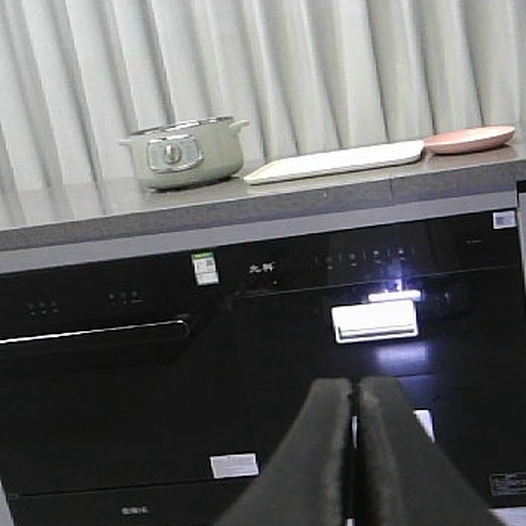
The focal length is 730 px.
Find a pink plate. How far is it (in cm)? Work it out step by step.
Location: (491, 137)
Edge pixels: (424, 147), (514, 134)
Apparent size = sqrt((514 - 424)^2 + (147 - 134)^2) = 91 px
Actual size: about 18.1 cm
Distance from the camera = focal length * actual size / apparent size = 730 * 18.1 / 91 = 145.2 cm
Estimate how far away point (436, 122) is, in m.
1.94
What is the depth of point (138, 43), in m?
1.97
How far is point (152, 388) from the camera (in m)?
1.52
